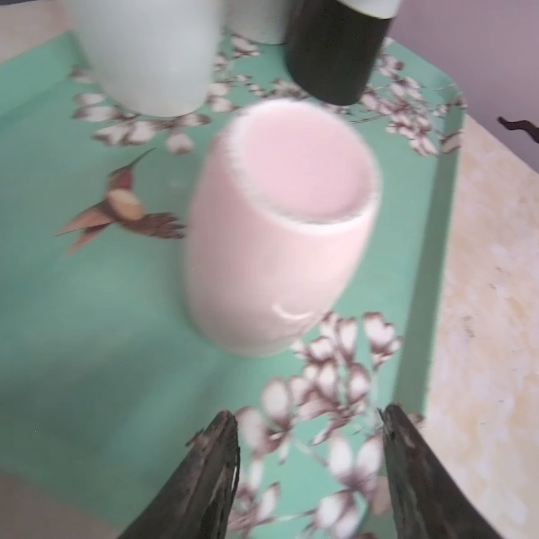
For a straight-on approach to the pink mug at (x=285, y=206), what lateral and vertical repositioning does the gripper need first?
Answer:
left by 0.5 cm / up by 5.9 cm
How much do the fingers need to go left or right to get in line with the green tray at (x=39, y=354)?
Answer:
left by 12.1 cm
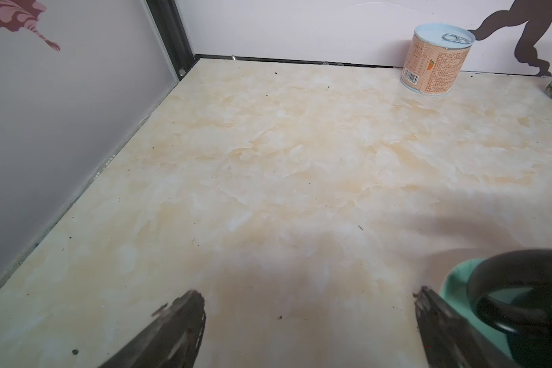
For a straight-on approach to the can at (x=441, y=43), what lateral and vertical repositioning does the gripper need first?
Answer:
right by 17.3 cm / up by 9.9 cm
